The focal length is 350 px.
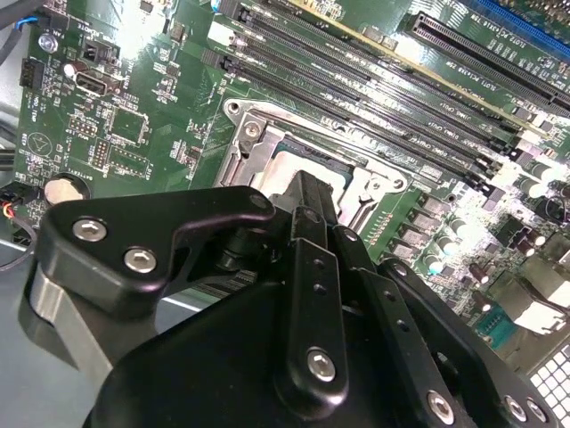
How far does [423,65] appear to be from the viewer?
0.538ft

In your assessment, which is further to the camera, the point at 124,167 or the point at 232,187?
the point at 124,167

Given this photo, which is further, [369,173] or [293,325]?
[369,173]

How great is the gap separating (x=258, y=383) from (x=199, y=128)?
5.59 inches

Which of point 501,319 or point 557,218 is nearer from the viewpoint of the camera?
point 557,218

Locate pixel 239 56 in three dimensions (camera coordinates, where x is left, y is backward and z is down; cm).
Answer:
(2.0, -16.0, -7.0)

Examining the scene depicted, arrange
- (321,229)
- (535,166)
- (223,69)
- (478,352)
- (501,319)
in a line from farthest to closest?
(501,319), (535,166), (223,69), (321,229), (478,352)

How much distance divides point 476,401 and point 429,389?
26mm

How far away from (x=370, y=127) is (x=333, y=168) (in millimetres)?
27

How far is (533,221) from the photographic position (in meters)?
0.200

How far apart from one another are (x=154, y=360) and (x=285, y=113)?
0.452 ft

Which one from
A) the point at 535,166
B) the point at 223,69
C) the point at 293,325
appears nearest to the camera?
the point at 293,325

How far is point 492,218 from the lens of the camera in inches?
7.88

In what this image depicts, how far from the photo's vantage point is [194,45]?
0.162m

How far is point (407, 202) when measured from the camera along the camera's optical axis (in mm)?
196

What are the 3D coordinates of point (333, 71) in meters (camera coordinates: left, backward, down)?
(-0.023, -0.165, -0.065)

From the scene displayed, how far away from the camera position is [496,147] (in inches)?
6.84

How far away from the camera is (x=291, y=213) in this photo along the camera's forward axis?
12.6cm

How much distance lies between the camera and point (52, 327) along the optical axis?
7.5cm

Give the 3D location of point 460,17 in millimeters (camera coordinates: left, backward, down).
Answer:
(-79, -156, -87)

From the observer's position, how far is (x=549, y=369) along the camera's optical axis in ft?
0.639

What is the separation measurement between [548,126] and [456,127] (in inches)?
1.90

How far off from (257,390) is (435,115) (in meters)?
0.157
